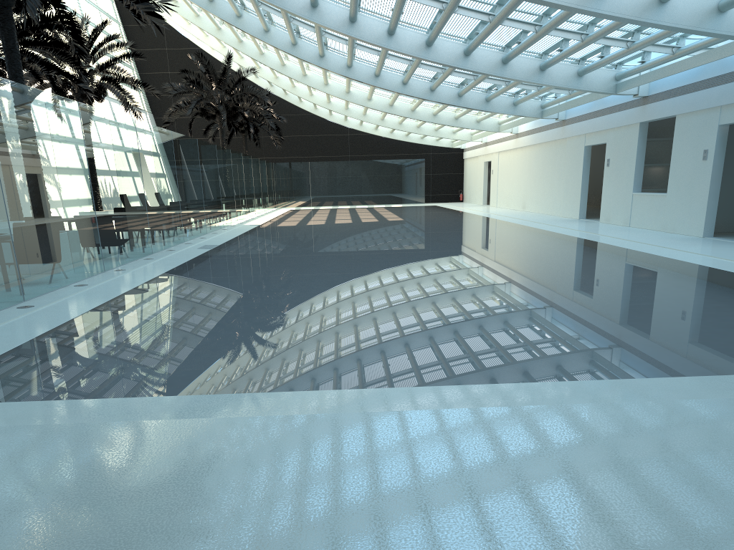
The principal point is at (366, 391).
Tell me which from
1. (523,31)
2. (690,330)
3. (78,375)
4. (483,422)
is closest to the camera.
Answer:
(483,422)

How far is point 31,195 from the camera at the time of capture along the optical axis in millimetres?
8191

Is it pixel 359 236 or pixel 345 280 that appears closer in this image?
pixel 345 280

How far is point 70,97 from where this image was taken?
20.9m

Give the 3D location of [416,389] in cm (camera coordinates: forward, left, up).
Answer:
(427, -34, 1)

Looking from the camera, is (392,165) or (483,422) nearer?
(483,422)

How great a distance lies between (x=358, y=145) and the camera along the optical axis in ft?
128

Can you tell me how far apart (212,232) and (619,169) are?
39.6 ft

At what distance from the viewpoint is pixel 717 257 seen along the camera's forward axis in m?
10.3

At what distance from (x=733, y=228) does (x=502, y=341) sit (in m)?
12.1

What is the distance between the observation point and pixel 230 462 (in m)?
3.14

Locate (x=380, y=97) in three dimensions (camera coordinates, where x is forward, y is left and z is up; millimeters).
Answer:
(26565, -594, 12485)

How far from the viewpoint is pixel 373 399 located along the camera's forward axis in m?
4.09

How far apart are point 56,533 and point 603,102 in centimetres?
1996

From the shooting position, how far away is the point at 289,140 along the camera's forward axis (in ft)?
127

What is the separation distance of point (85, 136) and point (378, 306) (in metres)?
6.26

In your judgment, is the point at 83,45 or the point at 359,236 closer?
the point at 83,45

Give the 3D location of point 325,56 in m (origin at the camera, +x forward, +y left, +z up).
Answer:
(20.57, 1.38, 11.01)

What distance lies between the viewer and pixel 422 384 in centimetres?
441

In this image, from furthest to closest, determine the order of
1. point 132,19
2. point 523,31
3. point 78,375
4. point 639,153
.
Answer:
point 132,19 → point 639,153 → point 523,31 → point 78,375

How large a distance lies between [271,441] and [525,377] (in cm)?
203

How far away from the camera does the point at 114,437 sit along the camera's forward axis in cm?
350

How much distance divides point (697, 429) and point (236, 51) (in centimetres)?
3200
